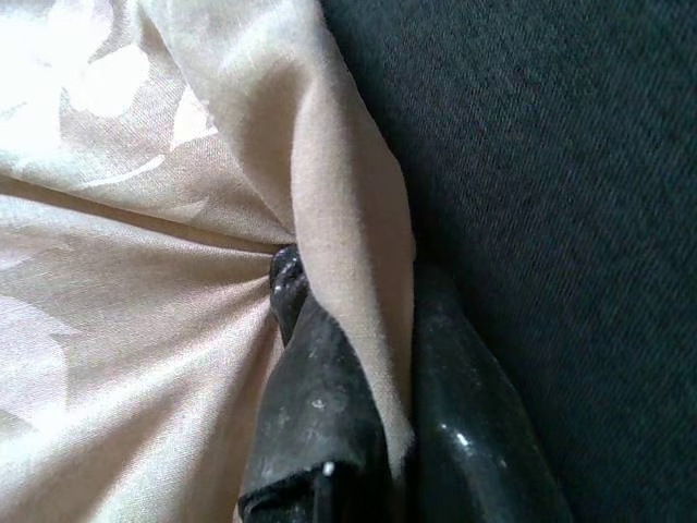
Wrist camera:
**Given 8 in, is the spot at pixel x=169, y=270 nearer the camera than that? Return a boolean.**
True

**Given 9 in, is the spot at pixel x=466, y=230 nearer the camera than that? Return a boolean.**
True

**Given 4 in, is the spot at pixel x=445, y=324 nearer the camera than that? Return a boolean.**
True

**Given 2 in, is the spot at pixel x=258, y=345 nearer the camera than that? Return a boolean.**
False

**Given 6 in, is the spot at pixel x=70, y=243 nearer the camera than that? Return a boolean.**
True

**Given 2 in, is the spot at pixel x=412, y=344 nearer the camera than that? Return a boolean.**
False

